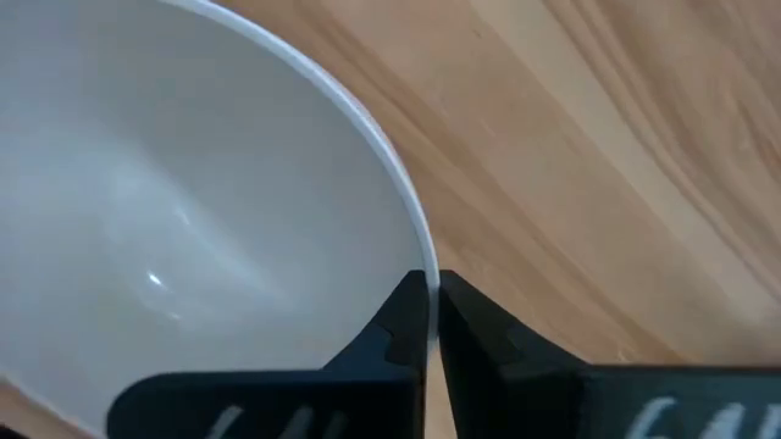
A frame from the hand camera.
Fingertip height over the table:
7.0 centimeters
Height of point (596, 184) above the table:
0.0 centimeters
